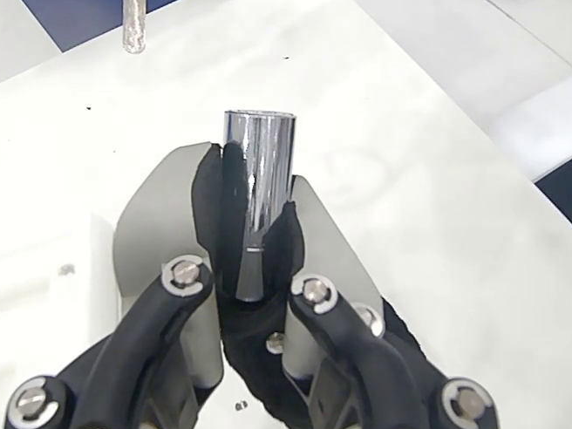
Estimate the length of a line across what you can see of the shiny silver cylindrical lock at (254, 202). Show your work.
Real size ≈ 4.9 cm
Edge pixels: (249, 302), (260, 111)
Size in pixels = √((260 - 249)² + (302 - 111)²) = 191 px
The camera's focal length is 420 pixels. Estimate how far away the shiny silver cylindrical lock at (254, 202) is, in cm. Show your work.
Depth = focal length · real size / size in pixels = 420 · 4.9 / 191 = 10.8 cm
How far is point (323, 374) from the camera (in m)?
0.081
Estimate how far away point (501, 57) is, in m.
1.175
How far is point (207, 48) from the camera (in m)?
0.533
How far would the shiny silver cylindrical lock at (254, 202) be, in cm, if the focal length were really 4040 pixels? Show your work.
Depth = focal length · real size / size in pixels = 4040 · 4.9 / 191 = 103.6 cm
